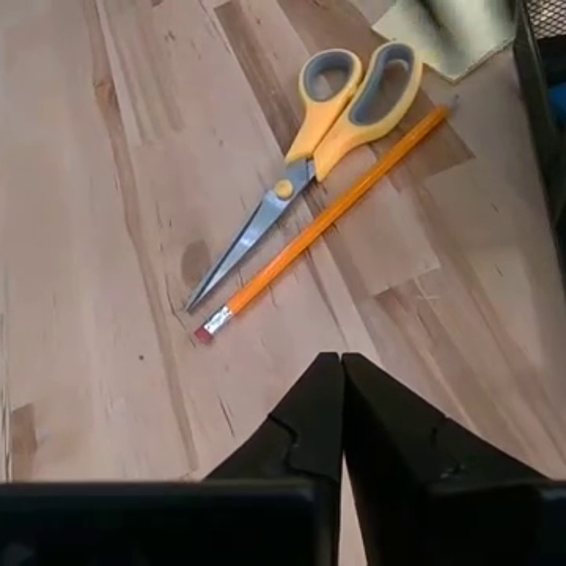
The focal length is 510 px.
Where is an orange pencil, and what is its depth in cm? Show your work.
Pixel: (340, 206)
Edge pixels: (199, 339), (445, 105)
Apparent size = √((445 - 199)² + (339 - 105)²) = 340 px
Actual size ≈ 17.5 cm
Depth = focal length × actual size / apparent size = 510 × 17.5 / 340 = 26.2 cm
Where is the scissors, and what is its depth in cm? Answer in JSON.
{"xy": [343, 124], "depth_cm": 27.3}
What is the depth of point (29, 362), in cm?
25.6
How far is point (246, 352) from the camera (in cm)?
23.1
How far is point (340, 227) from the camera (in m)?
0.253
